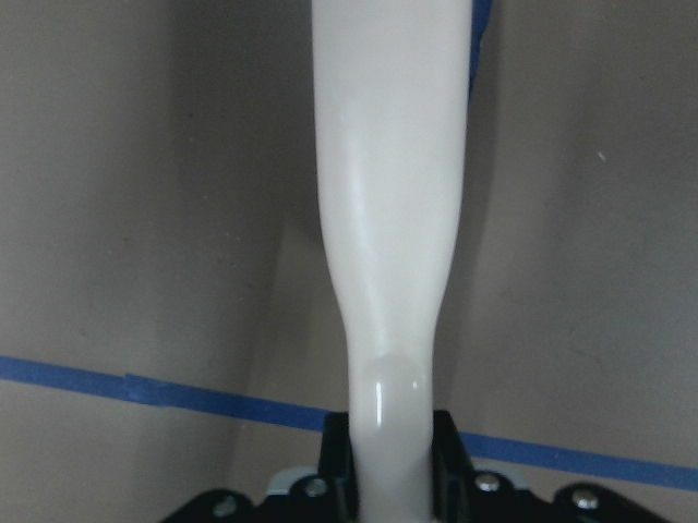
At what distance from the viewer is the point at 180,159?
0.583 feet

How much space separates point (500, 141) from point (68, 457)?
0.207 meters

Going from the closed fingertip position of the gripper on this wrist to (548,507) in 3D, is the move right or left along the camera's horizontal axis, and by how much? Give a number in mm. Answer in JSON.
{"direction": "right", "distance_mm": 32}

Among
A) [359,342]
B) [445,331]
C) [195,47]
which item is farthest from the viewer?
[445,331]

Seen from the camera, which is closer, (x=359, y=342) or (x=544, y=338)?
(x=359, y=342)

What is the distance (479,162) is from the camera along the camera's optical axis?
178 millimetres

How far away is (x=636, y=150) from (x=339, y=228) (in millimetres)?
114

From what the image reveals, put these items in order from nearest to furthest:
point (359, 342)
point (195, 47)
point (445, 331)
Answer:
point (359, 342) < point (195, 47) < point (445, 331)

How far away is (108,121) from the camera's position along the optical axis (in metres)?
0.175

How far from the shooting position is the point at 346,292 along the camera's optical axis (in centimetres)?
14.1

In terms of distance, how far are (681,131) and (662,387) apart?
97 millimetres

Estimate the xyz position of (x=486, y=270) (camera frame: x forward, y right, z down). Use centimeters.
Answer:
(18.6, 4.8, 0.5)

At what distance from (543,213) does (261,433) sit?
137mm

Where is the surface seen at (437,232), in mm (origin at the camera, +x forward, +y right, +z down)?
(137, 22, -7)

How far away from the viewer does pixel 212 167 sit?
0.585 ft

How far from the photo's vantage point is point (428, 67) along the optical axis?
12.8 centimetres

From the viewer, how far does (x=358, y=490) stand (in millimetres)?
137

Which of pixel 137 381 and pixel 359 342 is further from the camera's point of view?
pixel 137 381

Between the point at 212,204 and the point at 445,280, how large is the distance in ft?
0.293

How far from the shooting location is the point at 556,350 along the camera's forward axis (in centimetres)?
19.2

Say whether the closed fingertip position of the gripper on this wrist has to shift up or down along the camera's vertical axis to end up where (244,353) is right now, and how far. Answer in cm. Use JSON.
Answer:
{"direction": "up", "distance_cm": 2.3}

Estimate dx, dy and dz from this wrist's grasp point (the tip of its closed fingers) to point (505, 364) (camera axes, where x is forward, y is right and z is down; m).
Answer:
(0.034, 0.047, -0.019)

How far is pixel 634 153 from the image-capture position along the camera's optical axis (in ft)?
0.582

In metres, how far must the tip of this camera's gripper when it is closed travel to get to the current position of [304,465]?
0.058

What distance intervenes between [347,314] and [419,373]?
0.026m

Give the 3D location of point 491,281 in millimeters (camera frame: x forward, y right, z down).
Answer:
(187, 50, 9)
